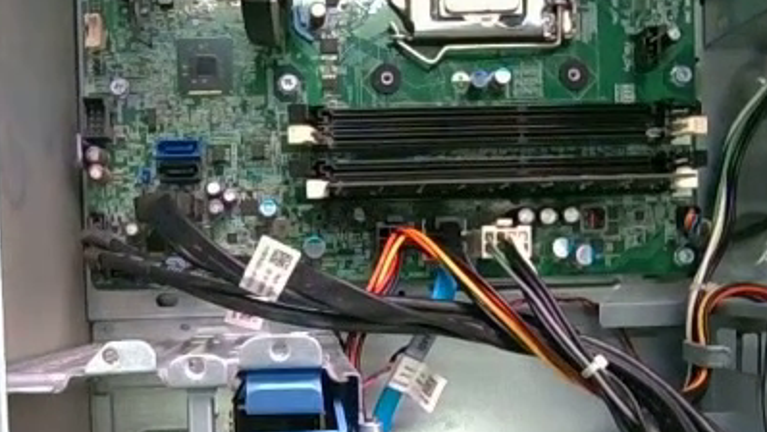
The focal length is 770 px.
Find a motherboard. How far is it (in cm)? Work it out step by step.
Location: (347, 41)
Opposite edges: (81, 61), (694, 61)
Apparent size = 694 - 81 = 613 px
True size: about 24.3 cm
Distance from the camera = focal length * true size / apparent size = 770 * 24.3 / 613 = 30.5 cm
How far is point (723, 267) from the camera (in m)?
0.315
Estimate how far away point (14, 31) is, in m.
0.227
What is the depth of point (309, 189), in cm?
27.9
